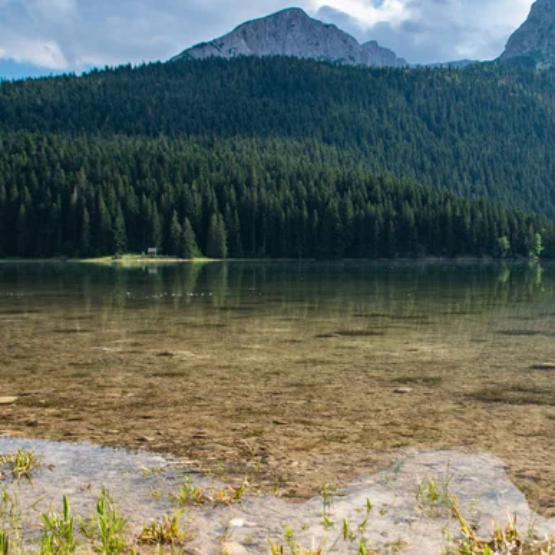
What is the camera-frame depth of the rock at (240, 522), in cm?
595.7
